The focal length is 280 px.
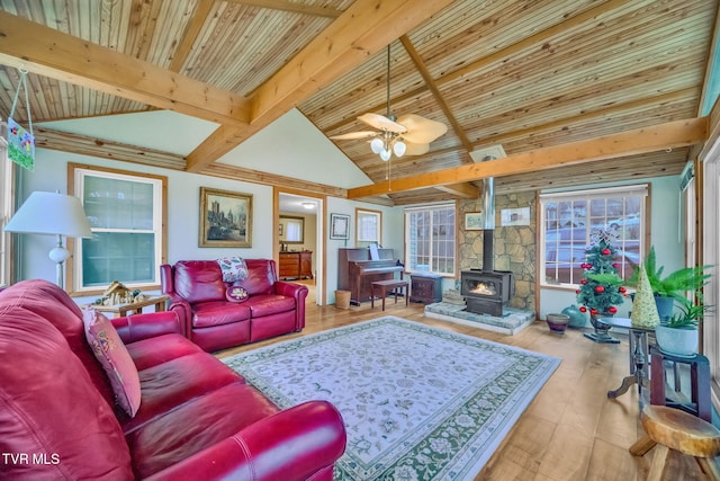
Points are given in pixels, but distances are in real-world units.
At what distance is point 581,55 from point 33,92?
524 centimetres

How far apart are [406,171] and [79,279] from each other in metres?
5.21

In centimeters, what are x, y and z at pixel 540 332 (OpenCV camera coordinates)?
(268, 137, 415)

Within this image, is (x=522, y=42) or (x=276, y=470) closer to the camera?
(x=276, y=470)

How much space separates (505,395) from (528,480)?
87cm

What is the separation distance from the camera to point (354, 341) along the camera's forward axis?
139 inches

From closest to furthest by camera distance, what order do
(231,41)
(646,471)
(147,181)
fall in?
(646,471) < (231,41) < (147,181)

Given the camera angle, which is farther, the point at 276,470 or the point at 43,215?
the point at 43,215

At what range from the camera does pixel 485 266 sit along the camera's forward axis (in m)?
4.84

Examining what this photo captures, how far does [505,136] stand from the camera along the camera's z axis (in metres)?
4.21

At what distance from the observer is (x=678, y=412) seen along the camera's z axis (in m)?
1.55

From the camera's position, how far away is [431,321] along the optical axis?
4633 mm

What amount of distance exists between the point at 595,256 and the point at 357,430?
399cm

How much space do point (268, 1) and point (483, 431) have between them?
3585mm

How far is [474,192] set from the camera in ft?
18.2

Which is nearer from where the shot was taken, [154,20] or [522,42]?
[154,20]

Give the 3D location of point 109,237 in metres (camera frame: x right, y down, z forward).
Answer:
(-3.00, -0.04, 3.35)

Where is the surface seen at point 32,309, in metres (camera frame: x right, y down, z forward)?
(-1.39, 0.29, 1.19)

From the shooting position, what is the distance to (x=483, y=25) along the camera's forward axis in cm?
298

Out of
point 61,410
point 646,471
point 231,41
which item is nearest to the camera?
point 61,410

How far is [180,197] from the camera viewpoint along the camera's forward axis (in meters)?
3.84

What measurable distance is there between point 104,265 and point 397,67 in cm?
443

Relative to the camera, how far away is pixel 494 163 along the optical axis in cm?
363
